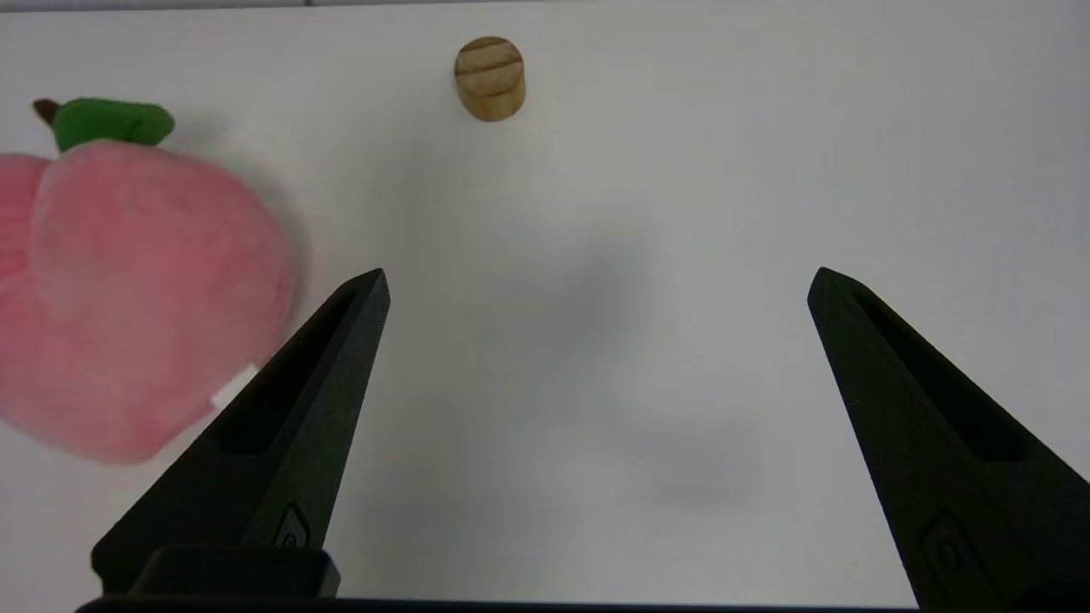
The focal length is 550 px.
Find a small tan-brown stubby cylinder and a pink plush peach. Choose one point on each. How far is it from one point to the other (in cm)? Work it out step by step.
Small tan-brown stubby cylinder: at (490, 77), depth ~ 25.1 cm
Pink plush peach: at (149, 273), depth ~ 18.2 cm
Difference across the image ~ 14.1 cm
Depth difference = 25.1 - 18.2 = 6.9 cm
Total distance = sqrt(difference across the image**2 + depth difference**2) = sqrt(14.1**2 + 6.9**2) = 15.7 cm
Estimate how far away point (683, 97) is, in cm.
27.7
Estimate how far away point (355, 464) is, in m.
0.248
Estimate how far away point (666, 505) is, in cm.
24.1
